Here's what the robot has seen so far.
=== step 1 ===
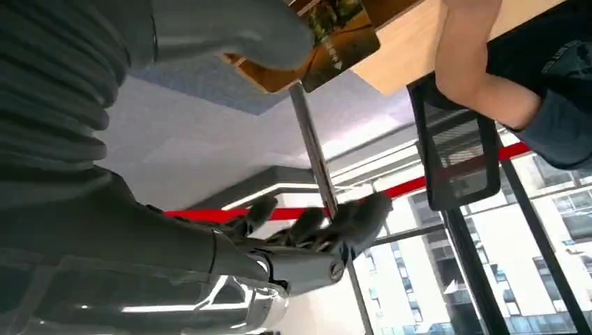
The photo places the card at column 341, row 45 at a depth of 14.5 cm.
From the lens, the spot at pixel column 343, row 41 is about 14.4 cm away.
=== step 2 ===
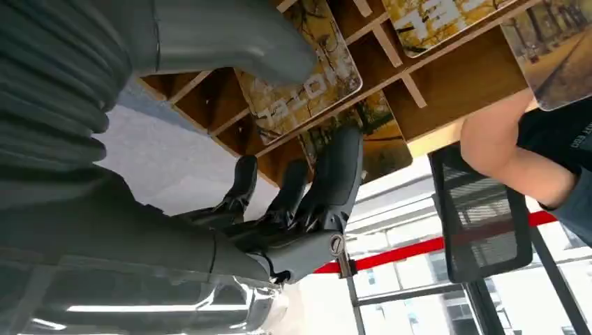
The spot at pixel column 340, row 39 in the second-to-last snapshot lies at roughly 14.4 cm from the camera.
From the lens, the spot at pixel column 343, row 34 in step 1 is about 14.3 cm away.
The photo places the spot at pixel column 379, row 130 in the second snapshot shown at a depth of 12.0 cm.
